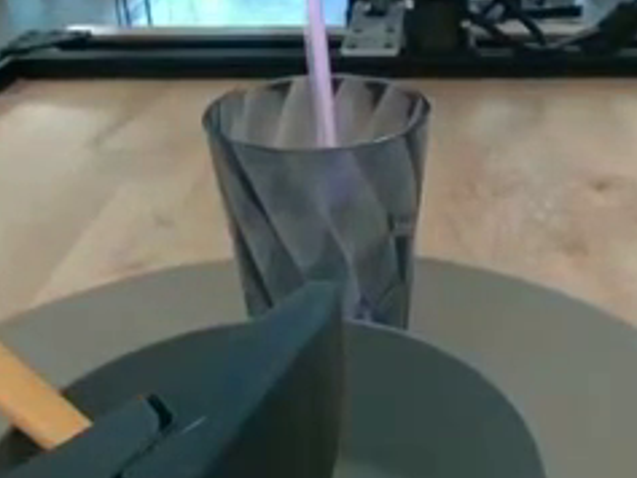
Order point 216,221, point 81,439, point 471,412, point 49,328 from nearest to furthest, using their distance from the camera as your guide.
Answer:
point 81,439 → point 471,412 → point 49,328 → point 216,221

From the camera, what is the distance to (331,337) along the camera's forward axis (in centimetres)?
9.7

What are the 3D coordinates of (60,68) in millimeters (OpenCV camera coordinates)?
(-222, -150, 788)

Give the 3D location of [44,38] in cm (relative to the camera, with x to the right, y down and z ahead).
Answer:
(-25.1, -18.7, 83.6)

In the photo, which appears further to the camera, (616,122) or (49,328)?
(616,122)

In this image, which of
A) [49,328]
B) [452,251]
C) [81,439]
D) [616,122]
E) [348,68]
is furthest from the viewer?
[348,68]

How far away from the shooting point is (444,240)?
49.0 centimetres

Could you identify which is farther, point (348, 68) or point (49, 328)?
point (348, 68)

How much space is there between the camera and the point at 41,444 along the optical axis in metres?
0.274

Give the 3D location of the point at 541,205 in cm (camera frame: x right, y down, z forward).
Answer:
(13.6, -2.0, 51.8)

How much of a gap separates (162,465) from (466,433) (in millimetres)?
238

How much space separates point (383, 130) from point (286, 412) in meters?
0.299

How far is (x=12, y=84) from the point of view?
2.548ft

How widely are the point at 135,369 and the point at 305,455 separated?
22.5cm

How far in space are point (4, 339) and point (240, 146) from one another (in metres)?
0.181

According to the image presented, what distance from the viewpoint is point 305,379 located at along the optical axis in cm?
8.9

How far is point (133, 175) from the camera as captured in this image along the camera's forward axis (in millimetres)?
596

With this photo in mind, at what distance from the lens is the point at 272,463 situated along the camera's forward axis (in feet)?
0.262

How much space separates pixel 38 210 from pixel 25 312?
118 millimetres

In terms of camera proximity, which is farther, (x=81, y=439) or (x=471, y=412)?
(x=471, y=412)

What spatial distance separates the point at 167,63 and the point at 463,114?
0.275 m

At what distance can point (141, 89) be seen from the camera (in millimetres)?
750

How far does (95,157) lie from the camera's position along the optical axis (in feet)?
2.061
